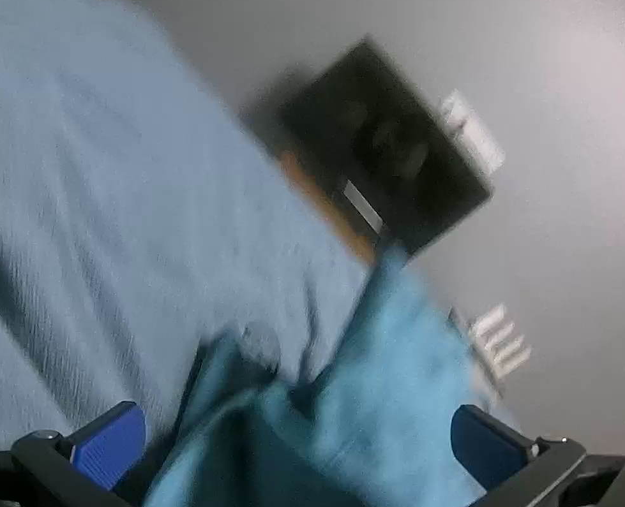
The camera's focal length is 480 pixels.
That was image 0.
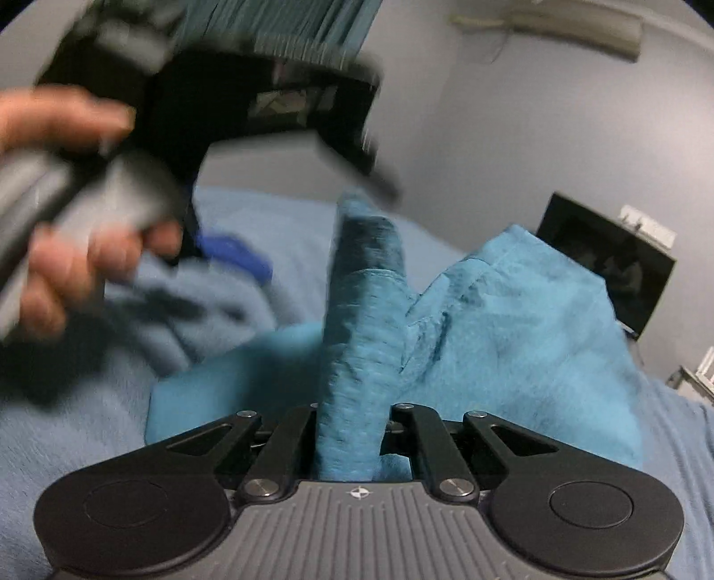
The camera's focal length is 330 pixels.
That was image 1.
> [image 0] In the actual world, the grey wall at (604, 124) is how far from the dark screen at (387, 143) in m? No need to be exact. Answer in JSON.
{"answer_m": 1.0}
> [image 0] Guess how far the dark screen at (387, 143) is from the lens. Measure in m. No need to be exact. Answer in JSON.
{"answer_m": 1.8}
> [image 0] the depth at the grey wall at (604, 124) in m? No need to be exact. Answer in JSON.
{"answer_m": 1.8}
